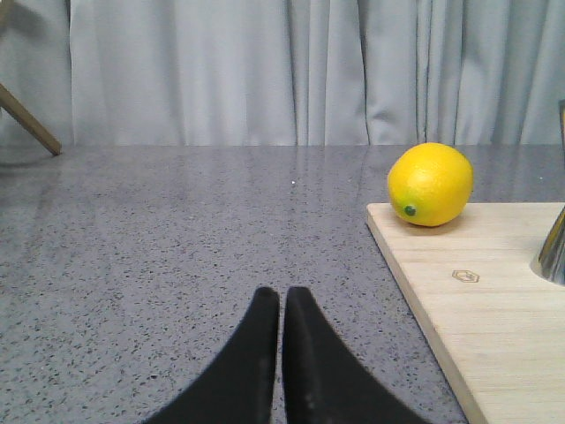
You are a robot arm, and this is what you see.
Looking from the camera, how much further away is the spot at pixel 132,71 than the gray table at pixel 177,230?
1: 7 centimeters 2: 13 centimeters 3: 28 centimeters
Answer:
3: 28 centimeters
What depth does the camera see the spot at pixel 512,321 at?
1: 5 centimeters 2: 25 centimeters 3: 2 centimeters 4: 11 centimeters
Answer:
2: 25 centimeters
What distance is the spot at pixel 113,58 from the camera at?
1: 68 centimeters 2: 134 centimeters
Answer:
1: 68 centimeters
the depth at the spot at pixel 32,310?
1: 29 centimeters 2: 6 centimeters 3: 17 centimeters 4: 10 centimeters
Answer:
1: 29 centimeters
